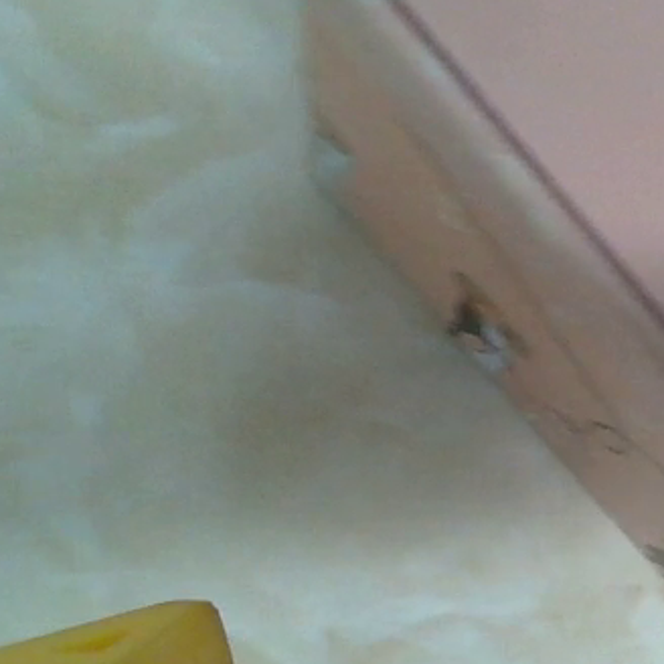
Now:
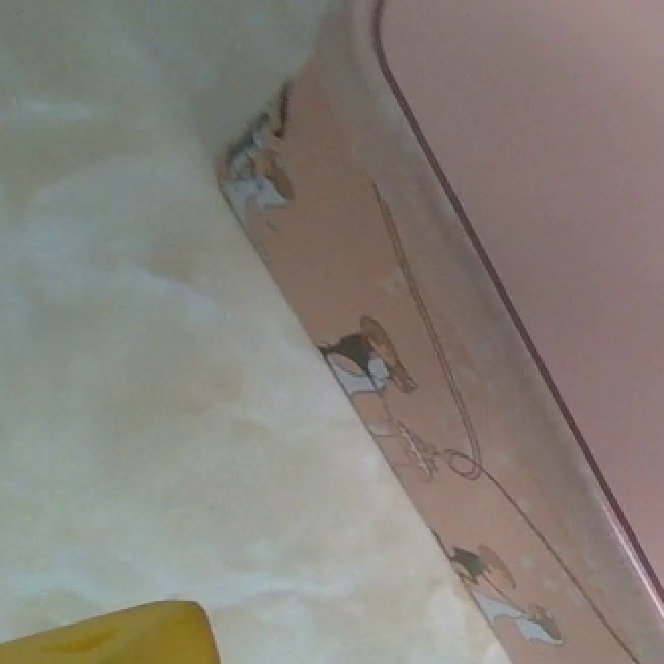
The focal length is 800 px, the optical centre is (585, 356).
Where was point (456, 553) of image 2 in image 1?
[652, 553]
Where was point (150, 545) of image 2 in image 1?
[297, 575]
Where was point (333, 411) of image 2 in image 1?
[479, 401]
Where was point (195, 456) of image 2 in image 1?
[331, 471]
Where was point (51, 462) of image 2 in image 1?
[183, 495]
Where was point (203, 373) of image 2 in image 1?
[326, 379]
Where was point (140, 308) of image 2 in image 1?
[250, 319]
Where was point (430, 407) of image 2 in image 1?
[552, 371]
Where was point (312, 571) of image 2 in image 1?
[484, 589]
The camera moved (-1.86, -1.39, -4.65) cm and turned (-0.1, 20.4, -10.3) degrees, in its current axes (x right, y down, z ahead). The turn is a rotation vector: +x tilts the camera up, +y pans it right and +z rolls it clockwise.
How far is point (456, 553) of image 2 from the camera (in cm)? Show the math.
In image 1: (652, 553)
Lens distortion: small
Corrected for the turn = (652, 553) rotated by (0.1, -20.4, 10.3) degrees = (324, 543)
Disparity in x = 324 − 456 = -132 px
Pixels from centre = 324 − 585 = -261 px
Depth = (focal length × move right − pixels from centre × move ahead) / disparity = (800 × (-1.86) − (-261) × (-4.65)) / (-132) = (-1488 − 1213.65) / (-132) = -2701.65 / (-132) = 20.5 cm
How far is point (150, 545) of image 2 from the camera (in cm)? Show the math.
In image 1: (297, 575)
Lens distortion: small
Corrected for the turn = (297, 575) rotated by (0.1, -20.4, 10.3) degrees = (-137, 528)
Disparity in x = -137 − 150 = -287 px
Pixels from centre = -137 − 585 = -722 px
Depth = (focal length × move right − pixels from centre × move ahead) / disparity = (800 × (-1.86) − (-722) × (-4.65)) / (-287) = (-1488 − 3357.3) / (-287) = -4845.3 / (-287) = 16.9 cm
